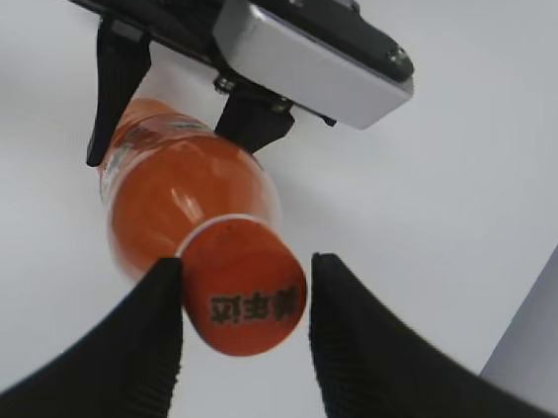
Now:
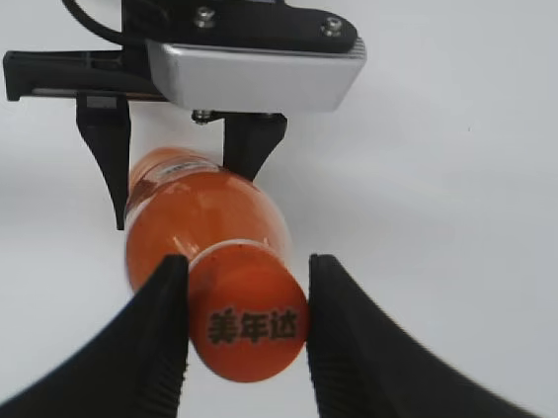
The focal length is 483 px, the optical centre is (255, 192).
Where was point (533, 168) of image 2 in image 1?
[470, 247]
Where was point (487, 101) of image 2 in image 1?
[454, 174]
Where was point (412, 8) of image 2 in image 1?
[424, 65]
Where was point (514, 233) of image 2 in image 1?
[433, 299]
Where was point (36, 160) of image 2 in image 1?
[19, 63]
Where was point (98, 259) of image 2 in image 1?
[45, 186]
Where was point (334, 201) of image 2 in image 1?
[293, 213]
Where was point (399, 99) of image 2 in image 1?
[383, 142]
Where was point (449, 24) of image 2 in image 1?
[449, 93]
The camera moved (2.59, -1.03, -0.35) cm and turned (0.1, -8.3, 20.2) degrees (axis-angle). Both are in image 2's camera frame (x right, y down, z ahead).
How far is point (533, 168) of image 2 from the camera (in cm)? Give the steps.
Same point in image 1: (470, 247)
Lens distortion: small
Without the rotation = (470, 247) rotated by (-0.1, 8.3, -20.2) degrees = (566, 155)
Shift in x = 566 - 533 = 33 px
Pixels from centre = 566 - 255 = 311 px
Depth = (focal length * move right - pixels from centre * move ahead) / shift = (483 * 2.59 - 311 * (-0.35)) / 33 = (1250.97 - (-108.85)) / 33 = 1359.82 / 33 = 41.2 cm
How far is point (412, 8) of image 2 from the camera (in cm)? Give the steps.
Same point in image 1: (424, 65)
Lens distortion: small
Without the rotation = (424, 65) rotated by (-0.1, 8.3, -20.2) degrees = (447, -7)
Shift in x = 447 - 412 = 35 px
Pixels from centre = 447 - 255 = 192 px
Depth = (focal length * move right - pixels from centre * move ahead) / shift = (483 * 2.59 - 192 * (-0.35)) / 35 = (1250.97 - (-67.2)) / 35 = 1318.17 / 35 = 37.7 cm
